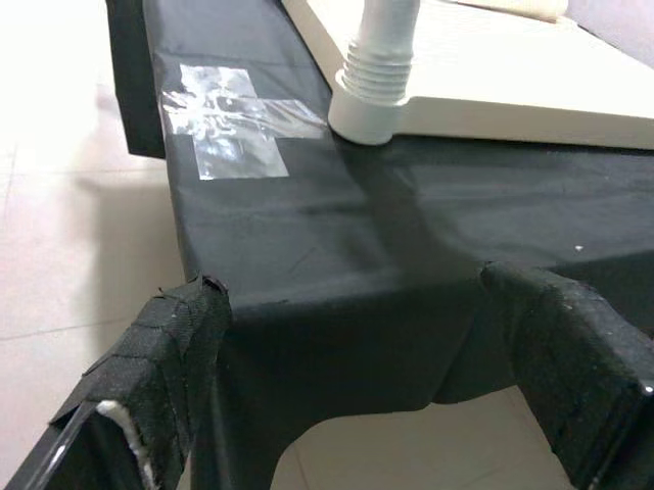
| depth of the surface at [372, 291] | 166 mm |
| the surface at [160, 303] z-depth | 82 mm |
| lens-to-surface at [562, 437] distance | 73 mm |
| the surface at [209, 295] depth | 91 mm |
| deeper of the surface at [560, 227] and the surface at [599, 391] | the surface at [560, 227] |
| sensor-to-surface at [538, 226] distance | 217 mm |
